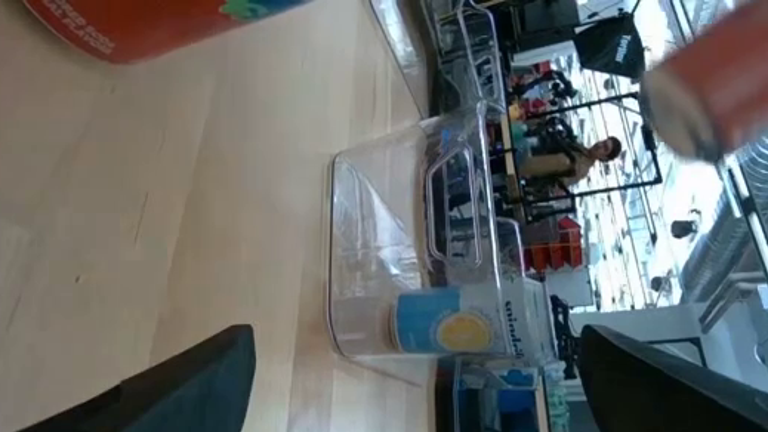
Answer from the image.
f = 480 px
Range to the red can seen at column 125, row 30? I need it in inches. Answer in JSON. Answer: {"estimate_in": 5.5}
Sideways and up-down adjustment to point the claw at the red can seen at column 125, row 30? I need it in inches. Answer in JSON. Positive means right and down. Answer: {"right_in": -3.3, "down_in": -2.8}
